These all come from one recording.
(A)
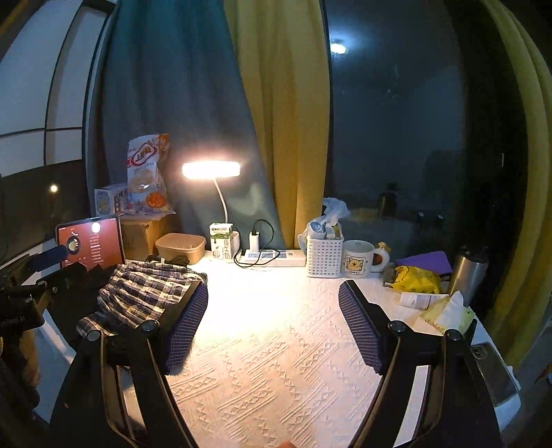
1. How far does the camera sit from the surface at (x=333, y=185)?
About 0.732 m
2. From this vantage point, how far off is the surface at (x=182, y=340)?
About 0.075 m
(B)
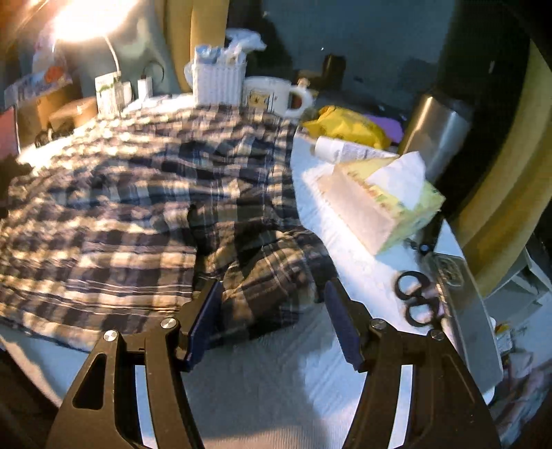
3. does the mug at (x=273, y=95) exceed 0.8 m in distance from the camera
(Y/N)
N
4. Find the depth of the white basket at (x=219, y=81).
About 0.320 m
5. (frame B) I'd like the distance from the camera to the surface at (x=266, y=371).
About 0.120 m
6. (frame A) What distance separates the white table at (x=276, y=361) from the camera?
About 0.298 m
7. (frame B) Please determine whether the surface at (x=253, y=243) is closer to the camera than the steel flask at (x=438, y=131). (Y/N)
Y
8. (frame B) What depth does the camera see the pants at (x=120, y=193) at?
About 0.189 m
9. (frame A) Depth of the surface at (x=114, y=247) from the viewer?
About 0.521 m
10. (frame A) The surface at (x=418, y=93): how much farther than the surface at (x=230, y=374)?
About 0.315 m
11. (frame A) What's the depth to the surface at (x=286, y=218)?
About 0.641 m
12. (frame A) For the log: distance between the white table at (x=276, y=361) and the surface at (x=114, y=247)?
About 0.561 m
